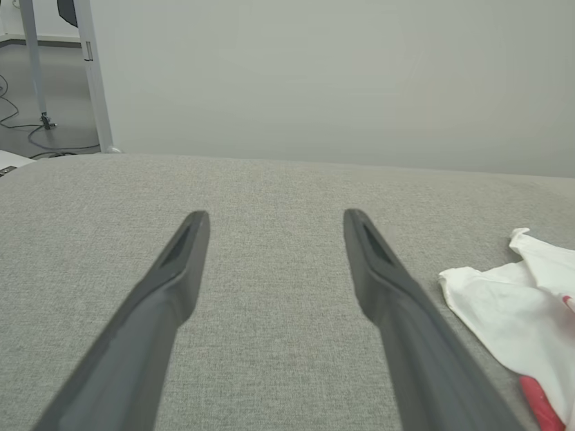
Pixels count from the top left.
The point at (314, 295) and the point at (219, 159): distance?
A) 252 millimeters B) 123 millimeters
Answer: A) 252 millimeters
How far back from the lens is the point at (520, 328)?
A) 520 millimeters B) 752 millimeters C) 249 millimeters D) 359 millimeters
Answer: C) 249 millimeters
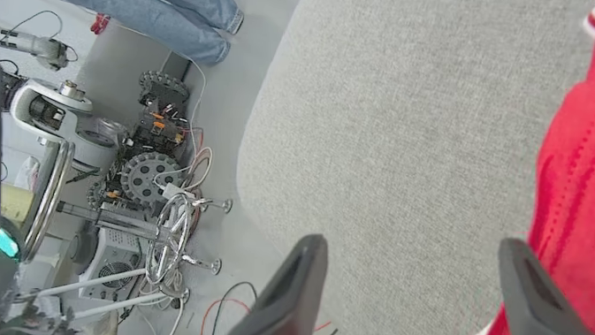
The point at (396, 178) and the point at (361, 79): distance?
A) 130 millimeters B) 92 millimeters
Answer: B) 92 millimeters
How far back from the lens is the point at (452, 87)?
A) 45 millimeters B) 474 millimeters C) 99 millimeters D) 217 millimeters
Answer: D) 217 millimeters
